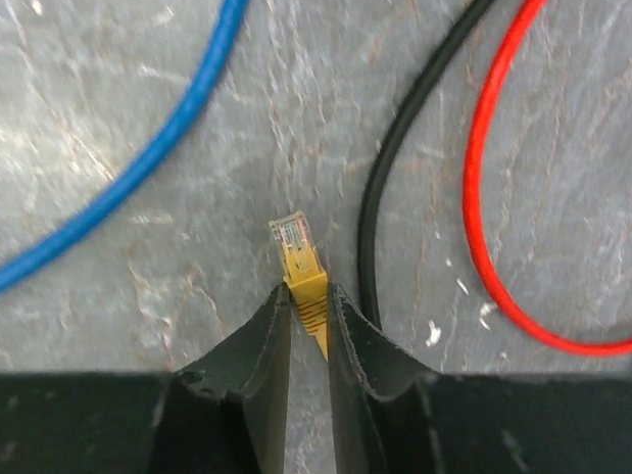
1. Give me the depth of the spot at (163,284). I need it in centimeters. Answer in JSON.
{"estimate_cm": 14.2}
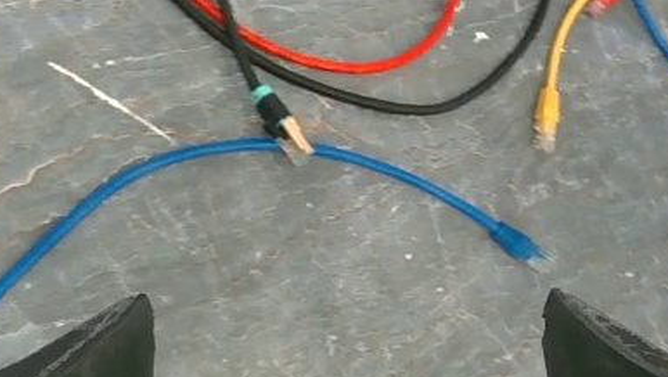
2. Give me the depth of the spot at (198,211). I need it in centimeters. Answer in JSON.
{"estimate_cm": 37.4}
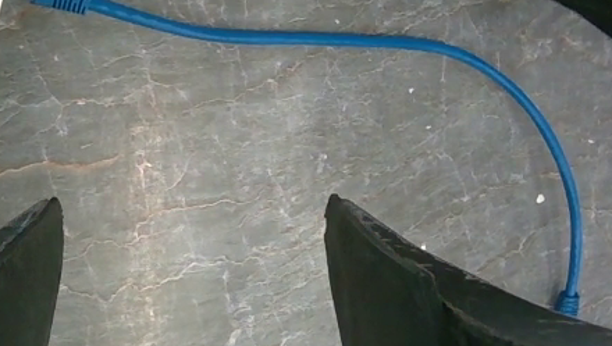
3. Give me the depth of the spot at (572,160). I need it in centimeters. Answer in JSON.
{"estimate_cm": 43.3}
